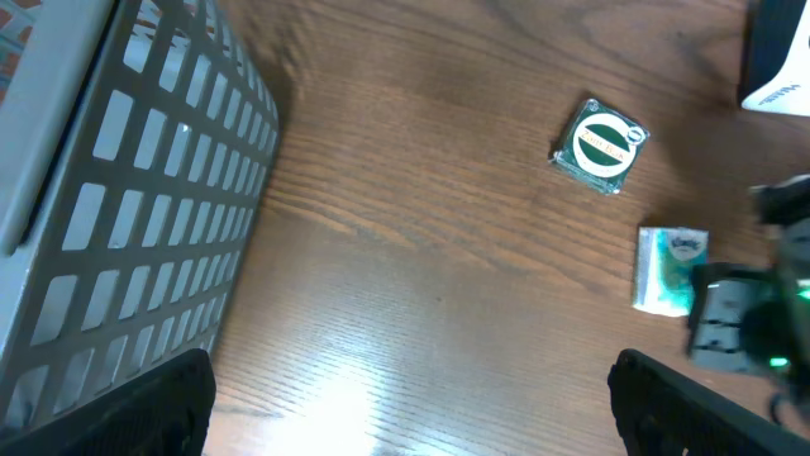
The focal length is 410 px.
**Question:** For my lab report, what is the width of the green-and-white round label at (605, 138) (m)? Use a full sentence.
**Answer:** To fit around the green-and-white round label at (605, 138), the fingers should spread 0.056 m.

